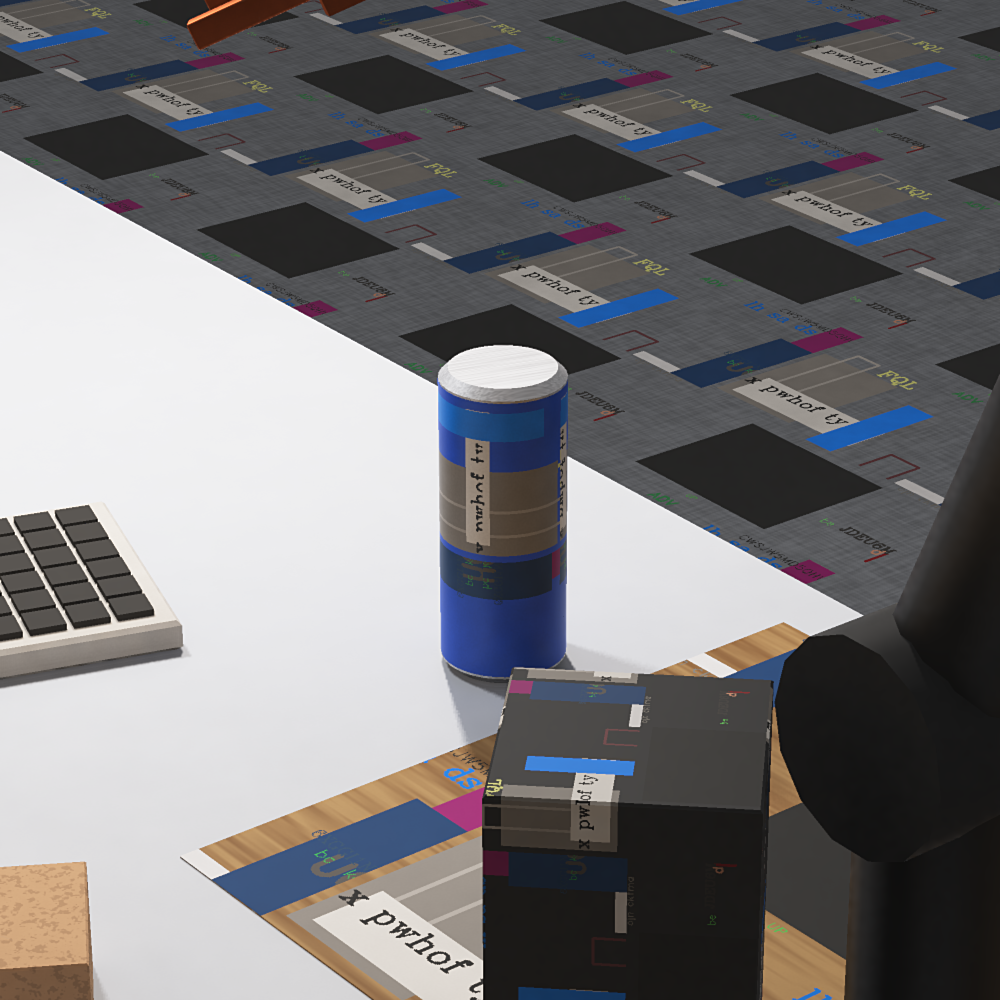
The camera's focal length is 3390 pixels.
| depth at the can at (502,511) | 1.38 meters |
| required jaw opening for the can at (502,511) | 0.05 meters |
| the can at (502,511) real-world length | 0.14 meters |
